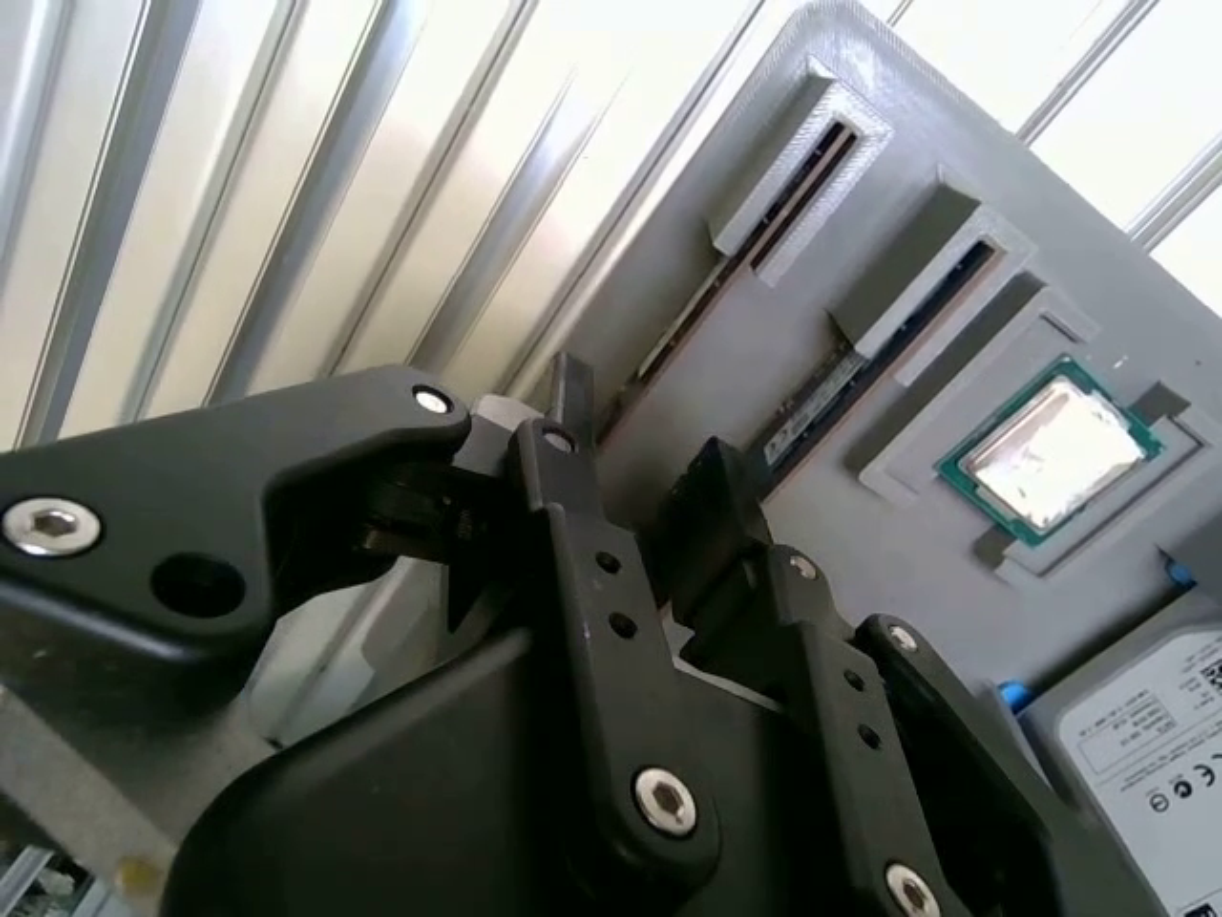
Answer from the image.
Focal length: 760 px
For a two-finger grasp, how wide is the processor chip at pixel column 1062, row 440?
I'd say 3.7 cm.
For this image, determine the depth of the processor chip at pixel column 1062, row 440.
The camera is 17.2 cm from the processor chip at pixel column 1062, row 440.
